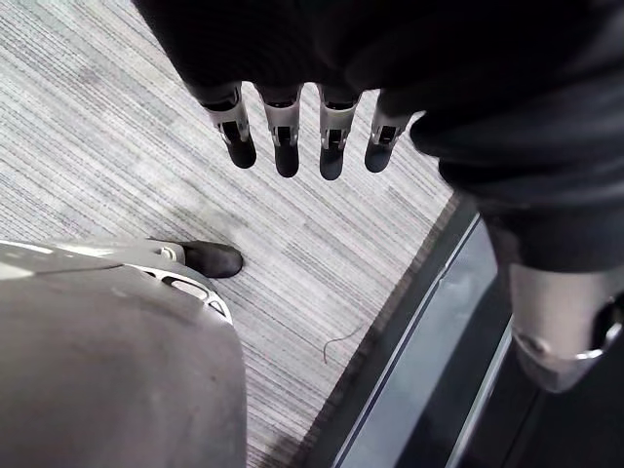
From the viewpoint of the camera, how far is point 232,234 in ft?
1.84

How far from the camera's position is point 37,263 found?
0.485 ft

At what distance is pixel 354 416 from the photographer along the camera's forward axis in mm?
516

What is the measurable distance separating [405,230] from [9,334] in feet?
2.10

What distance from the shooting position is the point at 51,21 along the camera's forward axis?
49.5cm

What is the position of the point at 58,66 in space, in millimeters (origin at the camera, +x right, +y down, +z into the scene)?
(-445, -298, 498)

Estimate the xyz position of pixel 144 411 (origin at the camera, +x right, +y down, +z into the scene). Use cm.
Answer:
(-6.5, 6.2, 10.9)

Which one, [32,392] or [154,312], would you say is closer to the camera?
[32,392]

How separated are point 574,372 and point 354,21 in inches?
4.46

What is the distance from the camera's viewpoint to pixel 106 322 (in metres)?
0.13

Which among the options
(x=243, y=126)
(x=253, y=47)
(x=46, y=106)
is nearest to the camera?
(x=253, y=47)

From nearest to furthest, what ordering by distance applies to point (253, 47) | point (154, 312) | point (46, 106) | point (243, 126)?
point (253, 47) < point (243, 126) < point (154, 312) < point (46, 106)

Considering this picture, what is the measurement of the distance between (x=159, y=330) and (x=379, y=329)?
1.775 feet

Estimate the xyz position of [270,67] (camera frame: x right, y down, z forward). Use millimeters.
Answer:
(-13, -45, 77)

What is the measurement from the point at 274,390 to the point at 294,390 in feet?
0.13

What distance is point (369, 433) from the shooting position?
49.9 centimetres

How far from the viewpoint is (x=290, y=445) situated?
0.58 meters

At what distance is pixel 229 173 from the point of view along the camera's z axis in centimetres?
56.3

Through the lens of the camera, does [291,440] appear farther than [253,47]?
Yes

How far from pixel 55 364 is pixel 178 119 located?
55.0 centimetres

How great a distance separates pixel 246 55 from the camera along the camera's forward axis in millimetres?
73

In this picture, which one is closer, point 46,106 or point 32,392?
point 32,392

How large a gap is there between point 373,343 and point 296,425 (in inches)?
8.67
